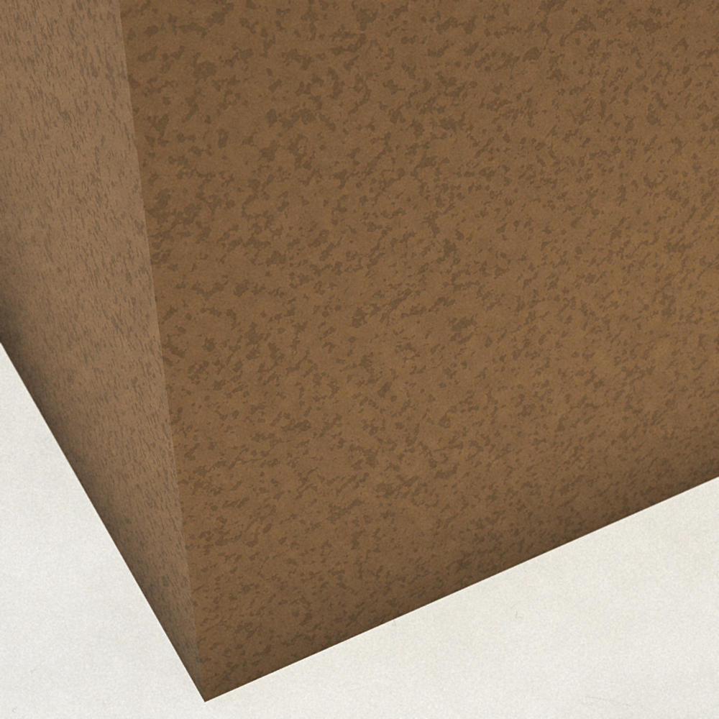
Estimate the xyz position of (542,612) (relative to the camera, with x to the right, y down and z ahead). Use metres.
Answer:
(0.050, 0.070, 0.359)

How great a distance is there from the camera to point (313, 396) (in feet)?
0.97

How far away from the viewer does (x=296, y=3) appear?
23.8 cm

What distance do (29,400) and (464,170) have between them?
0.684 feet

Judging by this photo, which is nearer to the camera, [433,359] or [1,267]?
[433,359]

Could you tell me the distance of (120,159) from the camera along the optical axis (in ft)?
0.82

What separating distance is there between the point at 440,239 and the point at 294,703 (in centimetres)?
12.9

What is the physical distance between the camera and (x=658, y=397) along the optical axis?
1.190 ft

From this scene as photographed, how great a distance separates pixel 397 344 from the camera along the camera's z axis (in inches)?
11.78

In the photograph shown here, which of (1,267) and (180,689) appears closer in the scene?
(180,689)

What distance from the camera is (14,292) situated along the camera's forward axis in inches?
15.79

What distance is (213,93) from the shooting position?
0.785ft

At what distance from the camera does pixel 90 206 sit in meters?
0.28

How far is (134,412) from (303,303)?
0.06 meters

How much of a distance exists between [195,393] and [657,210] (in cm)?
12.4

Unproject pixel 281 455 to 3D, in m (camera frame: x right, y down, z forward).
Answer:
(-0.018, 0.022, 0.300)

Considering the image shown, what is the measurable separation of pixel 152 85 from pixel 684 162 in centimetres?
14.1

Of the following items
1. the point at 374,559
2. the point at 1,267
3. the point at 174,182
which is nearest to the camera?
the point at 174,182

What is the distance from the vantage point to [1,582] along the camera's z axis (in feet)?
1.21

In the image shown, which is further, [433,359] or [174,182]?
[433,359]

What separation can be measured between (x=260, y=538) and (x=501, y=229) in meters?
0.09

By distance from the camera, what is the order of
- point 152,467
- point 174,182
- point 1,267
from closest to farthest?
point 174,182 < point 152,467 < point 1,267

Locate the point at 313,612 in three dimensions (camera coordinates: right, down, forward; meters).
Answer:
(-0.012, 0.065, 0.338)
